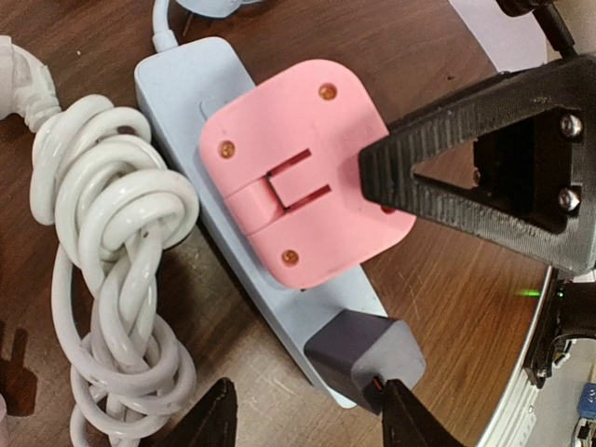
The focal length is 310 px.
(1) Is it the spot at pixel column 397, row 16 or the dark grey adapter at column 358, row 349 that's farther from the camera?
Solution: the spot at pixel column 397, row 16
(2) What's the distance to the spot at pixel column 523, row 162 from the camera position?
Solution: 10.1 cm
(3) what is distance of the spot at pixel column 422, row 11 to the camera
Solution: 23.5 cm
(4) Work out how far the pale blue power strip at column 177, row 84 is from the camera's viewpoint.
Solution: 10.4 cm
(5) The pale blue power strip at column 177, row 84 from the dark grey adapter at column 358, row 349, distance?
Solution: 11.6 cm
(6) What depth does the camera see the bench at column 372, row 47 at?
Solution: 19.3 cm
